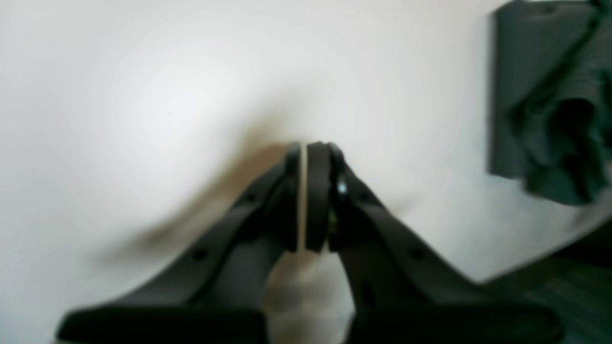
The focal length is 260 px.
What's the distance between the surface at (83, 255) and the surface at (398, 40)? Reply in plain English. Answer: Looks like 245 millimetres.
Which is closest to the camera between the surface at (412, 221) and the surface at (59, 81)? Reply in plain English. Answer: The surface at (59, 81) is nearer the lens.
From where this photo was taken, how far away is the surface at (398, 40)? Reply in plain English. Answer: Estimated at 182 millimetres.
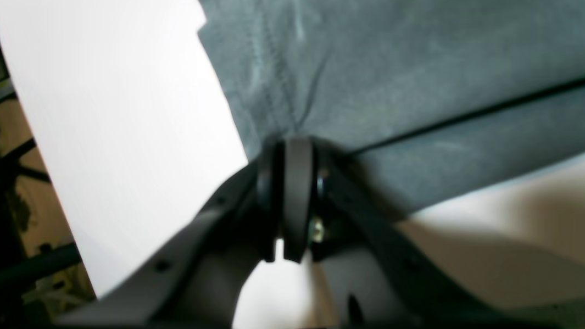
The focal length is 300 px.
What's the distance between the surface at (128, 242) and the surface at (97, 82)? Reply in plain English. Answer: Looks like 109 millimetres.
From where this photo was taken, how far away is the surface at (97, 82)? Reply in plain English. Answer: Estimated at 190 millimetres.
